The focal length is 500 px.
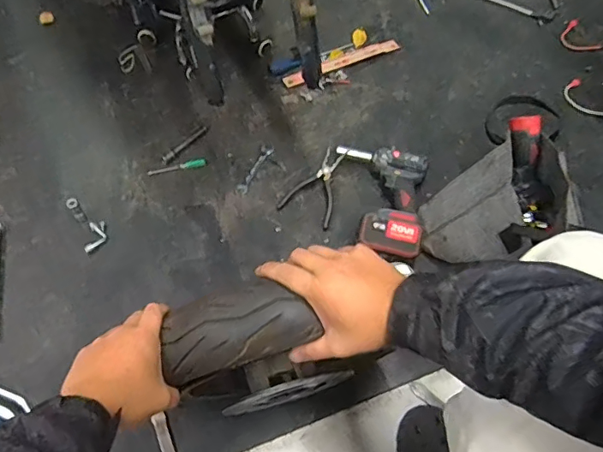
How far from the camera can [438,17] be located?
1345mm

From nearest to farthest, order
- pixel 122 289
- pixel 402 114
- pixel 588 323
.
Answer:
1. pixel 588 323
2. pixel 122 289
3. pixel 402 114

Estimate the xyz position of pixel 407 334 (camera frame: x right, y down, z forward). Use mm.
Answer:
(96, 98, 451)

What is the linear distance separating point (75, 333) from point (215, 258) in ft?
0.912

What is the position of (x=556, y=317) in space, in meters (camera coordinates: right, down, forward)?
(0.205, 0.073, 0.401)

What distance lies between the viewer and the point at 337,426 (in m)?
0.811

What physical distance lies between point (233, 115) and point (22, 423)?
2.887ft

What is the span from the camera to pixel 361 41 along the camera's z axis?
4.158 feet

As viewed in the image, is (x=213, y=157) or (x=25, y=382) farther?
(x=213, y=157)

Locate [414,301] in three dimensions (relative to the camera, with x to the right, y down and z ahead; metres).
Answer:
(0.101, 0.068, 0.447)

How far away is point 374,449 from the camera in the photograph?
79.6 cm

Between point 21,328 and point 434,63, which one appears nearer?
point 21,328

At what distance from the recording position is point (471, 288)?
1.399 feet

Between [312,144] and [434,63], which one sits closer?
[312,144]

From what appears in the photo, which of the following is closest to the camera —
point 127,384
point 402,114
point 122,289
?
point 127,384

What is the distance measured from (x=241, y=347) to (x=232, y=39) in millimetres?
940

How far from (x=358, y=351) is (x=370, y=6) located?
1145 mm

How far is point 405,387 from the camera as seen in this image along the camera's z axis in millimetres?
839

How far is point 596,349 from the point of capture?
14.15 inches

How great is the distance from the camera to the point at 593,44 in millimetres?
1301

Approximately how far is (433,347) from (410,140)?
30.10 inches

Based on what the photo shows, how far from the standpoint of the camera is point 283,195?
3.376ft

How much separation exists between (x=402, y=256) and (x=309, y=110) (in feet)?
1.477
